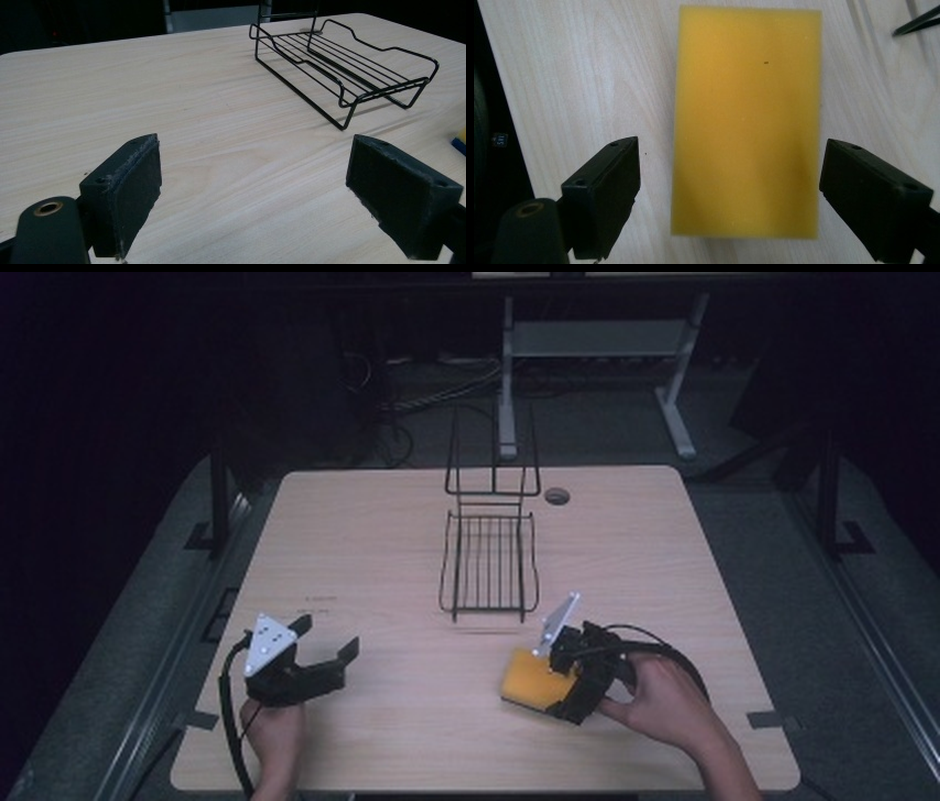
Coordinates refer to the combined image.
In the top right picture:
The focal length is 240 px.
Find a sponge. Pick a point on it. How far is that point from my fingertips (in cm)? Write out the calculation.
Where the fingertips would meet: pixel (725, 145), depth ≈ 11.2 cm
Sponge: pixel (747, 120), depth ≈ 11.7 cm
Ahead = object depth - fingertip depth = 11.7 - 11.2 = 0.5 cm
Right of the fingertips ≈ 1.1 cm
Down from the fingertips ≈ -1.2 cm
Straight-line distance = √(ahead² + right² + down²) = √(0.5² + 1.1² + (-1.2)²) = 1.7 cm
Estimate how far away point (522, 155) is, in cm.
14.8
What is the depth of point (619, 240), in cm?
14.6
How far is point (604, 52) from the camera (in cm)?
14.7
